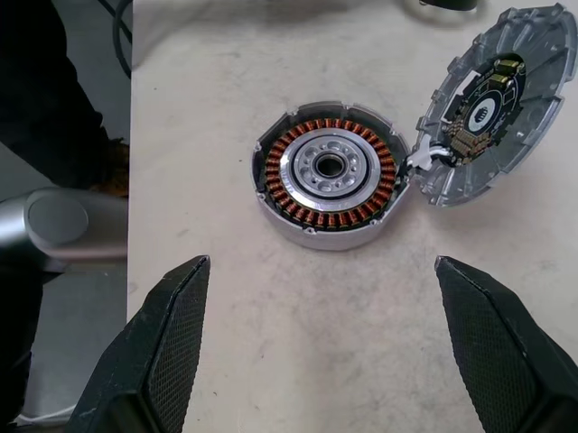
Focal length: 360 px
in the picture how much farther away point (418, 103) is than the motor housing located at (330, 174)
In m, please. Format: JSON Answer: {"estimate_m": 0.046}
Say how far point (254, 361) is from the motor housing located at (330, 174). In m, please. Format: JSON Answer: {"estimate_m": 0.111}
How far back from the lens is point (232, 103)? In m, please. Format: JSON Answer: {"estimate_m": 0.265}
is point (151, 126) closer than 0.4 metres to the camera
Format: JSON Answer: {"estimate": true}
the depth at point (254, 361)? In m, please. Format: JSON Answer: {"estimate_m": 0.182}
